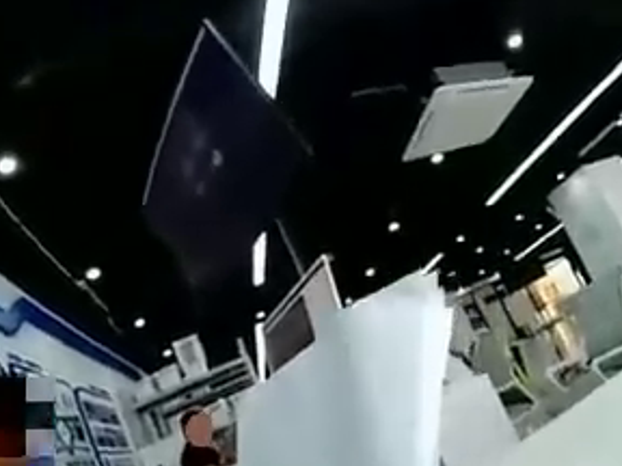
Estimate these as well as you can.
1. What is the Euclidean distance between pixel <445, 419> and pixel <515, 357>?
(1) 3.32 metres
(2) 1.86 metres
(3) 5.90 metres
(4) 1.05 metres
4
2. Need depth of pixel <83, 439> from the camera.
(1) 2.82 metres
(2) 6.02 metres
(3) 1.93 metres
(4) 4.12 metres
1
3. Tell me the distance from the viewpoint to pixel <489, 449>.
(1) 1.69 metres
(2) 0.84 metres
1
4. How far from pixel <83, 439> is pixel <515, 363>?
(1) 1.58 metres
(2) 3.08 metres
2
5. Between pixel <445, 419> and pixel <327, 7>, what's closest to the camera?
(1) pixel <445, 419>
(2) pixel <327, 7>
1
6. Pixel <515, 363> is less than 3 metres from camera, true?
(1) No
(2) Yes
2
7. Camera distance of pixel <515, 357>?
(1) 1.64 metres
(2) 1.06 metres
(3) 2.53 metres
3
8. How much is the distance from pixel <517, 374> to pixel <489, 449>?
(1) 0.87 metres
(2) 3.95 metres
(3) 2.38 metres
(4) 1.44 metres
1
